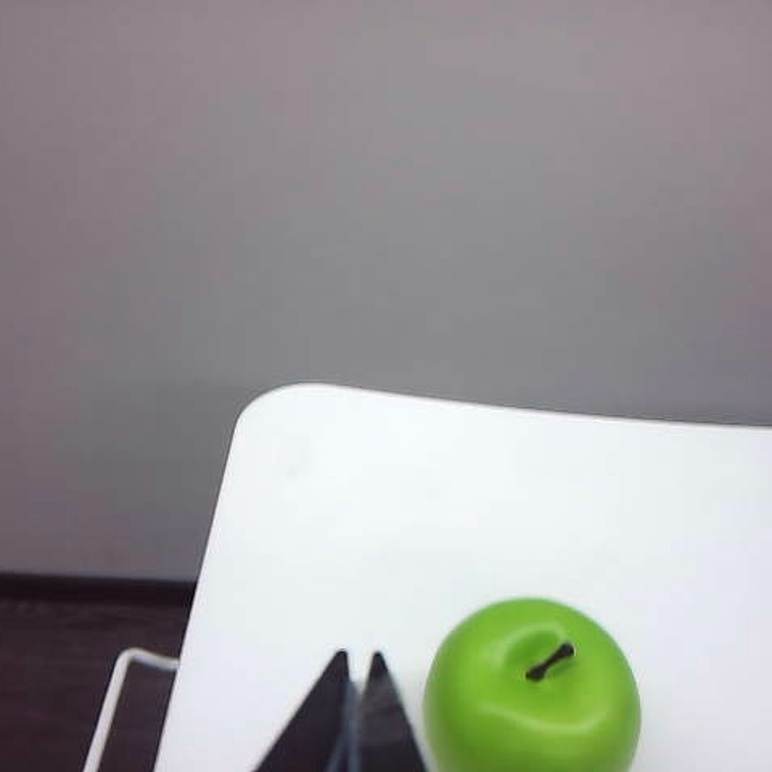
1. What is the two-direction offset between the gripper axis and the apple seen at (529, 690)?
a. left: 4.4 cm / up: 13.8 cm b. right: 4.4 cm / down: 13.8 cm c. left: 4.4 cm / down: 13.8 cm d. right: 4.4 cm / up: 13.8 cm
b
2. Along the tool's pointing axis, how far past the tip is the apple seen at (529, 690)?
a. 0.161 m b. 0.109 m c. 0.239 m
b
